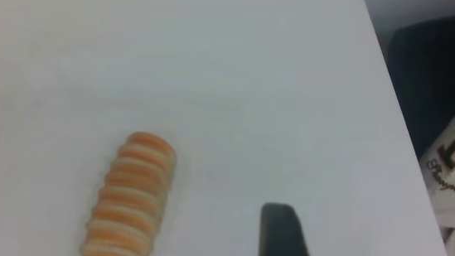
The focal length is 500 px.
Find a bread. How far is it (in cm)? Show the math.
Pixel: (126, 218)
Edge pixels: (98, 197), (161, 217)
Apparent size = √((161 - 98)² + (217 - 197)²) = 66 px
Actual size ≈ 6.2 cm
Depth = focal length × actual size / apparent size = 500 × 6.2 / 66 = 47.0 cm
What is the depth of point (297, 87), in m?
0.598
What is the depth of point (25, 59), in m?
0.596
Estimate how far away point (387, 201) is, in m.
0.522
